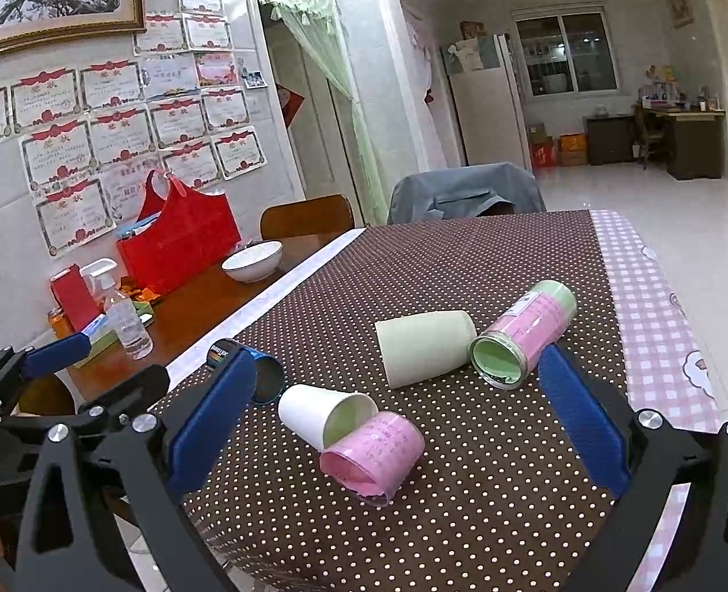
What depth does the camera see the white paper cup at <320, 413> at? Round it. 30 centimetres
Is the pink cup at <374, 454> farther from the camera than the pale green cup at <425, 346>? nope
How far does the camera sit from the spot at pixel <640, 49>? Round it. 274 centimetres
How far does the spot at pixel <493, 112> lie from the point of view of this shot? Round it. 325 centimetres
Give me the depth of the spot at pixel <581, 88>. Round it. 354 centimetres
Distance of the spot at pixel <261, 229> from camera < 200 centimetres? yep
